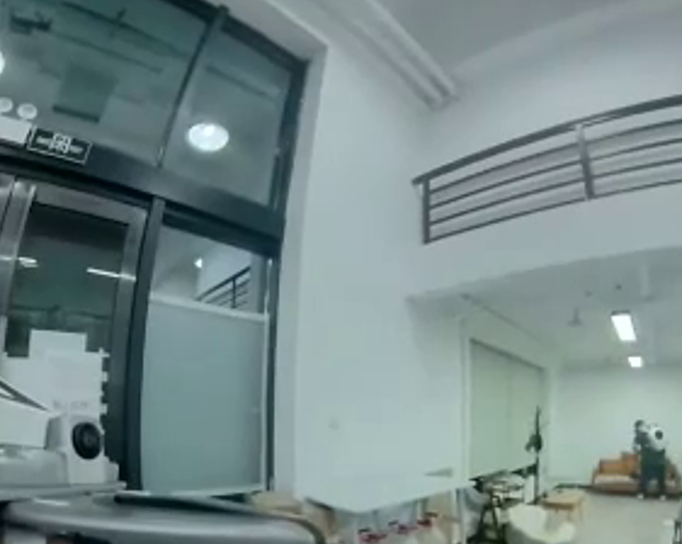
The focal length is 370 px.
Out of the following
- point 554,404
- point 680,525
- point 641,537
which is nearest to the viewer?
point 680,525

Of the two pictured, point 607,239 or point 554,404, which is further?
point 554,404

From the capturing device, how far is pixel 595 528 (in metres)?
3.223

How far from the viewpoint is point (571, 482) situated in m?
5.302

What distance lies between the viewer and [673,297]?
8.961 feet

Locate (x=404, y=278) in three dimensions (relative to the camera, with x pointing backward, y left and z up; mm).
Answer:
(-3438, -581, -43)

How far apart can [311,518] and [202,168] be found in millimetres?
2443

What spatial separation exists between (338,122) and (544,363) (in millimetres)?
5238

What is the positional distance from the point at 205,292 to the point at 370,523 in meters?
1.926

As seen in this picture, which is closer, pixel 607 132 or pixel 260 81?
pixel 607 132

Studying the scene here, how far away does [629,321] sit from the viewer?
2.996 metres

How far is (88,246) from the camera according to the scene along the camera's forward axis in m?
2.022

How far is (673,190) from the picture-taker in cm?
197.8

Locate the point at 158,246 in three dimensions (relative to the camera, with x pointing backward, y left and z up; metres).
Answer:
(-2.397, 1.169, 0.210)

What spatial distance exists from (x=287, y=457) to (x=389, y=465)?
1.035m

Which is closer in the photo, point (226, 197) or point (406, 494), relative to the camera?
point (406, 494)

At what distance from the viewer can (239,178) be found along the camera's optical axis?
2901mm

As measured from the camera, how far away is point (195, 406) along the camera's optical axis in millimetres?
2184

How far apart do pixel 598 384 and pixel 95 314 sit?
757.3 cm

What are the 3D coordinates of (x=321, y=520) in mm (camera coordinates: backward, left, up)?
(-1788, 168, -1412)

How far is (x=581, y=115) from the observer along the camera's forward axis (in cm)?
286.9

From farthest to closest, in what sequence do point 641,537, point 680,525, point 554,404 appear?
point 554,404 → point 641,537 → point 680,525

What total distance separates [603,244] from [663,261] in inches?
18.26
